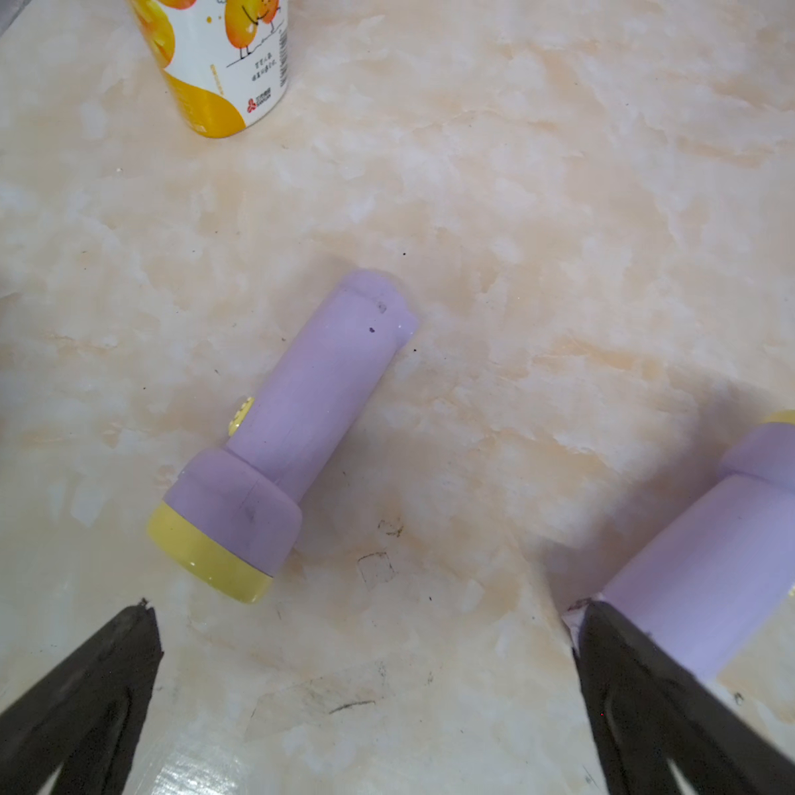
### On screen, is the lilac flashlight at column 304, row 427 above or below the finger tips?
Above.

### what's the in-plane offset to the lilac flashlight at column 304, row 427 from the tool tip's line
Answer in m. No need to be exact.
Left by 0.02 m and up by 0.00 m.

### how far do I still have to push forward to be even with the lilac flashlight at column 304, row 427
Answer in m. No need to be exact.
0.07 m.

